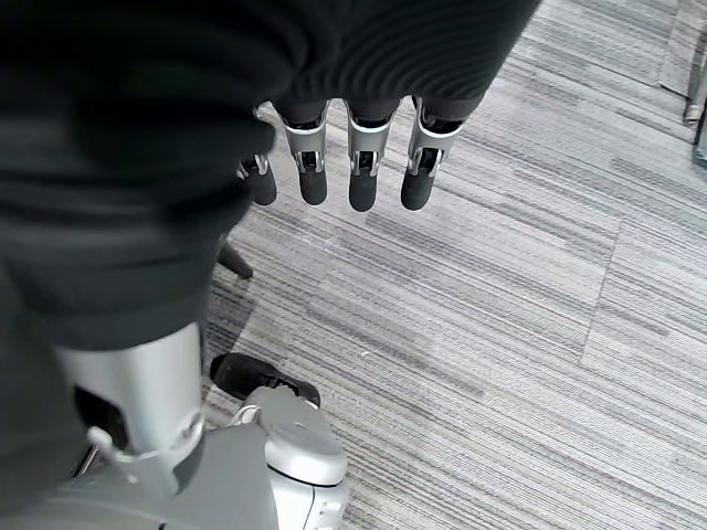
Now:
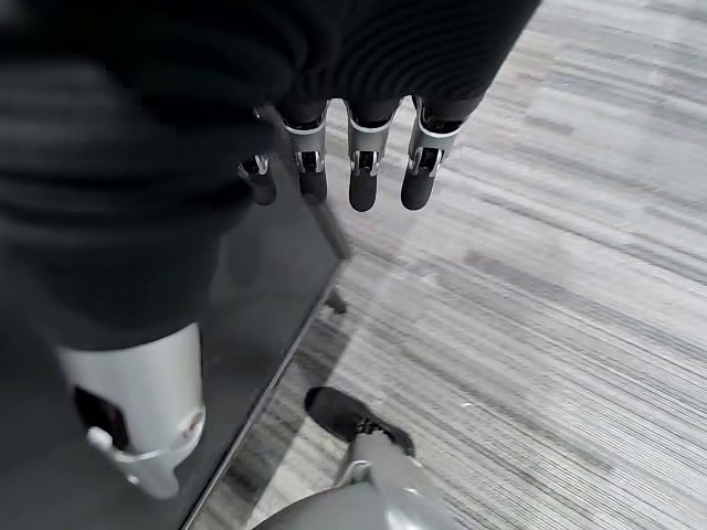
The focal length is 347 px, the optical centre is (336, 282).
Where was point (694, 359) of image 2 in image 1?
[547, 299]
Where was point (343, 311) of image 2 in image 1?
[249, 277]
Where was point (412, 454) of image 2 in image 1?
[317, 403]
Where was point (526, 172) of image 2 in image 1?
hidden
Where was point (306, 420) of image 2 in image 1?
[212, 386]
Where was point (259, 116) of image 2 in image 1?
on the gripper
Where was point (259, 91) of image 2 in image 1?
on the gripper
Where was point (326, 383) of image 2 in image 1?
[233, 349]
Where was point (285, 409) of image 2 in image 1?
hidden
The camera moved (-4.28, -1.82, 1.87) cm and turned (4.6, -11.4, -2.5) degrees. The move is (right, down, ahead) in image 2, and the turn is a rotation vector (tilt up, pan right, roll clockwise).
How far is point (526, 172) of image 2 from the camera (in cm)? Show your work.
In image 1: hidden, so can't triangulate
Depth ≈ 65.0 cm
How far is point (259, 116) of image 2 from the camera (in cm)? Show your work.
In image 1: it moves with the camera, so can't triangulate
Depth ≈ 5.8 cm
